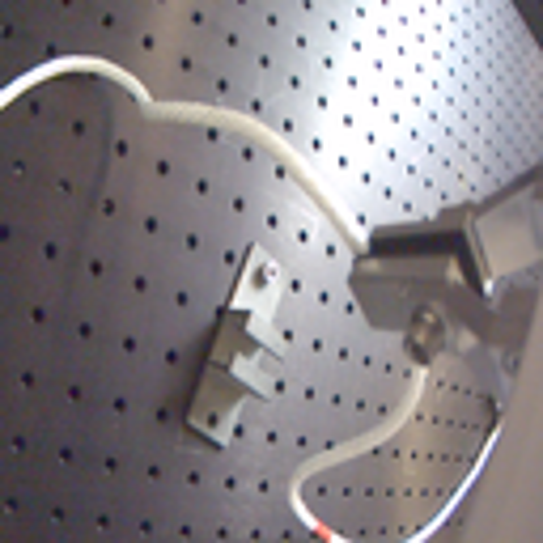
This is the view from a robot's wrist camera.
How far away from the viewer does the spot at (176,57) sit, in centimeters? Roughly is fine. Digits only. 24
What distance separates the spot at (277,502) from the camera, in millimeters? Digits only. 279
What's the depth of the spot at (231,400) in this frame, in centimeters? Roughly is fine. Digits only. 26
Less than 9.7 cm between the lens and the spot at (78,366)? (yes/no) No
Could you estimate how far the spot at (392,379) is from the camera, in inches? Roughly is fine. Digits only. 13
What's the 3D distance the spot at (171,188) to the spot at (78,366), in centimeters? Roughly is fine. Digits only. 9
